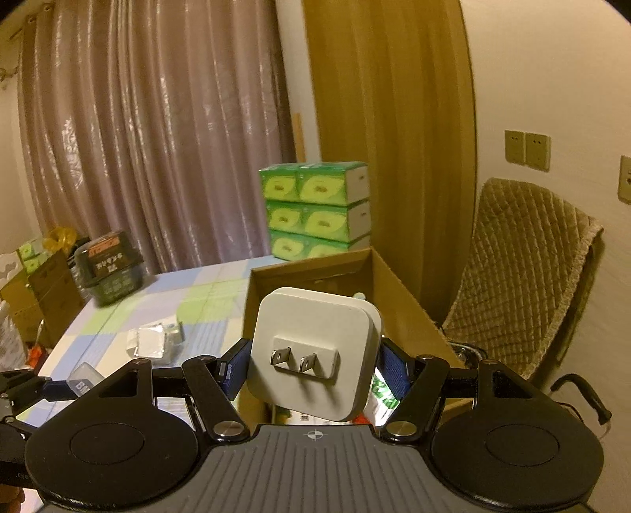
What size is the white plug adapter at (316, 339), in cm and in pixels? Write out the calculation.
True size ~ 5.2 cm
Edges: (302, 412), (326, 293)
Size in the image = sqrt((326 - 302)**2 + (412 - 293)**2) = 121 px
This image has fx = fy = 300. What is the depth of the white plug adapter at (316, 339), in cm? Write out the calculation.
Distance from the camera = focal length * true size / size in the image = 300 * 5.2 / 121 = 12.9 cm
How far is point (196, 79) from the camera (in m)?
1.24
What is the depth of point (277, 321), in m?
0.13
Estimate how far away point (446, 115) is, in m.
0.72
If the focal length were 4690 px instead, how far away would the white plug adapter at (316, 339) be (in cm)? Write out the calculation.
Distance from the camera = focal length * true size / size in the image = 4690 * 5.2 / 121 = 201.6 cm
